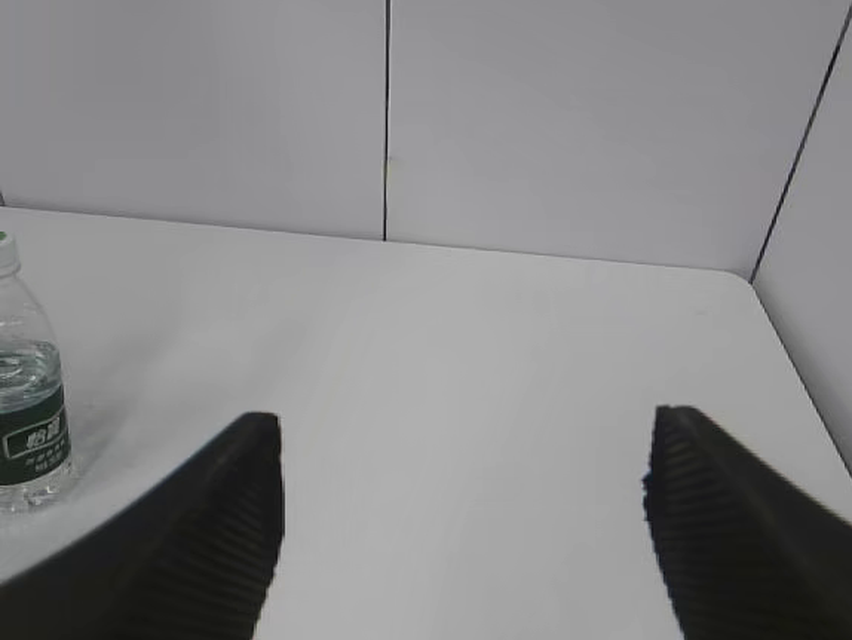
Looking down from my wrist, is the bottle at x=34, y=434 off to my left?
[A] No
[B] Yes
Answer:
B
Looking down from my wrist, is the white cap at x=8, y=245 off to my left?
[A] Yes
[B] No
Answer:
A
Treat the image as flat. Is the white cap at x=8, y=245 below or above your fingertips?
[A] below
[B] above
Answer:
B
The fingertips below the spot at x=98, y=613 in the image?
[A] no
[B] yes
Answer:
A
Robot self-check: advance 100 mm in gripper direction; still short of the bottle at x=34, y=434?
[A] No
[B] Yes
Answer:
B
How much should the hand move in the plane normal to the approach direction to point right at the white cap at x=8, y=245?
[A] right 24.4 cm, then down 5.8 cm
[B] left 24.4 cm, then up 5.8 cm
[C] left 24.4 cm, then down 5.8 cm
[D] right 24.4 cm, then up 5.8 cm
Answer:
C
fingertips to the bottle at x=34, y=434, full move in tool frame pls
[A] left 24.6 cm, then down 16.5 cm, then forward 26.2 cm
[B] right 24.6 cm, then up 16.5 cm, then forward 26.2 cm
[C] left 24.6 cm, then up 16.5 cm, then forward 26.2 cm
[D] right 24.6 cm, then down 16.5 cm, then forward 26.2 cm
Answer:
A
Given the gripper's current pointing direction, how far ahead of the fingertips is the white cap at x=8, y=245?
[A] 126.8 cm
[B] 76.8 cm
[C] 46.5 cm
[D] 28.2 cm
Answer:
D
